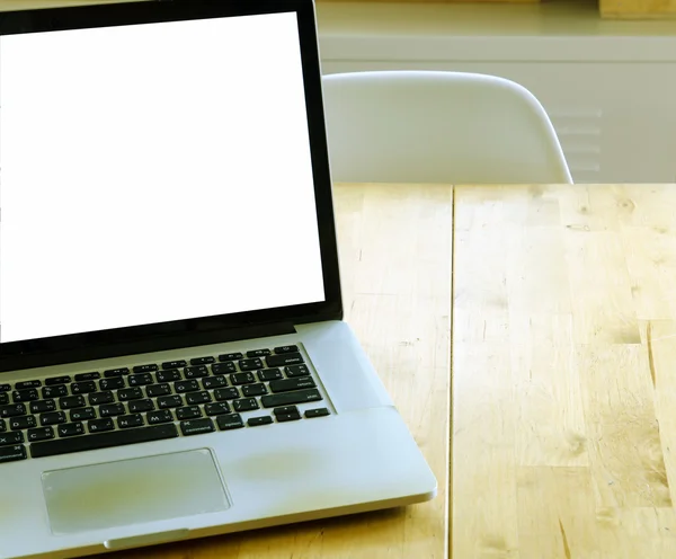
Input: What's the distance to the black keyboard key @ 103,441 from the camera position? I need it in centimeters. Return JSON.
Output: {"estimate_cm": 111.7}
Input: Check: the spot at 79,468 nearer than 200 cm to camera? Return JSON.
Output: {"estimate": true}
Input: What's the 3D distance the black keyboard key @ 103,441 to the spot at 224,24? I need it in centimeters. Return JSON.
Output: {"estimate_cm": 31.8}
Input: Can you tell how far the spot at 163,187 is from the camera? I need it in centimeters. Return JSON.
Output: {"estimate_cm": 121.3}
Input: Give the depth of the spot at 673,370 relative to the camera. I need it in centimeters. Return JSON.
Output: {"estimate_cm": 125.0}
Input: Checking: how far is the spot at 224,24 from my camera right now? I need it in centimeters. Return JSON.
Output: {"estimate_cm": 120.0}
